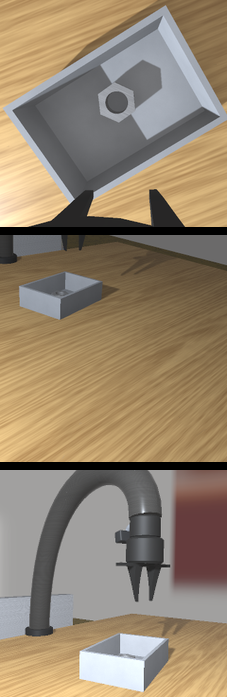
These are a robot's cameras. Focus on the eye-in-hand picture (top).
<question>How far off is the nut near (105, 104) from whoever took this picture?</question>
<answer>241 mm</answer>
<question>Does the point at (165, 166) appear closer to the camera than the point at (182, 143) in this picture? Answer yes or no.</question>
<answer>no</answer>
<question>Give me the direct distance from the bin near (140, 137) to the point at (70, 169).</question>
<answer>88 mm</answer>
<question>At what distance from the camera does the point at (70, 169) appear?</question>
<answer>256 mm</answer>
